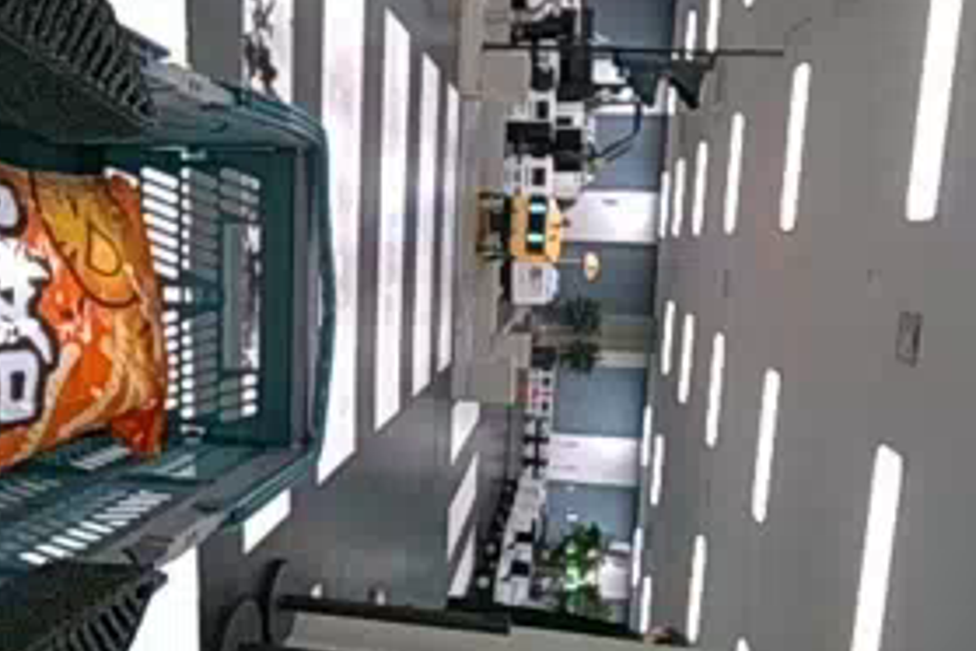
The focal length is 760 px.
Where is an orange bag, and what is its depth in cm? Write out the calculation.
Pixel: (43, 309)
Opposite edges: (37, 171), (52, 444)
Span in the image = √((52 - 37)² + (444 - 171)²) = 273 px
Actual span ≈ 12.8 cm
Distance = focal length · actual span / span in the image = 760 · 12.8 / 273 = 35.6 cm
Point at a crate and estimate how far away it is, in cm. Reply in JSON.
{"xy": [225, 166], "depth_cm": 45.6}
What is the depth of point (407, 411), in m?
5.040
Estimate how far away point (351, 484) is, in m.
3.839
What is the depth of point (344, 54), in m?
3.283
